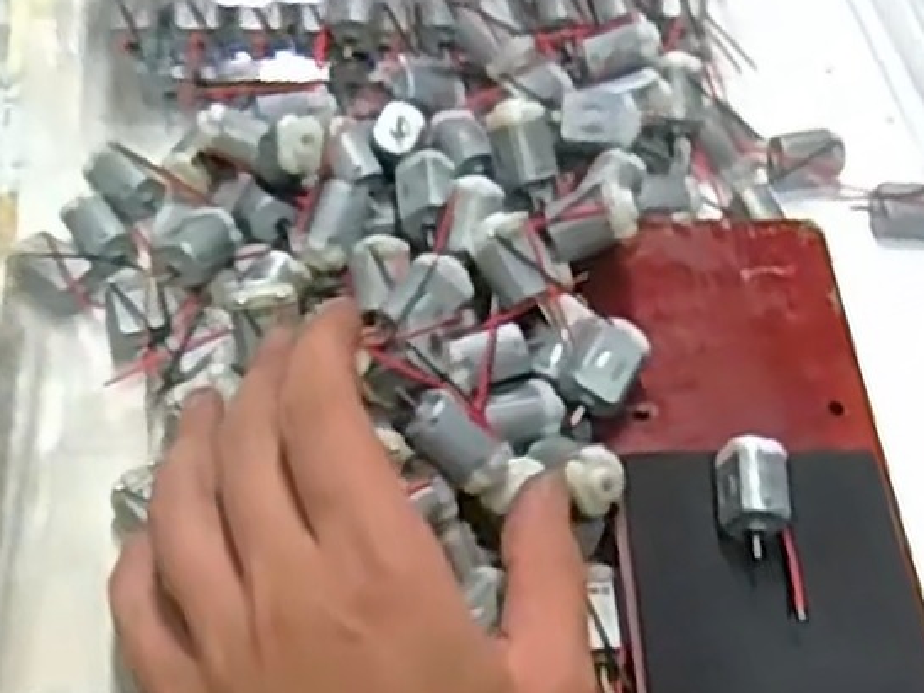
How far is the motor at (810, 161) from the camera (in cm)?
46.6
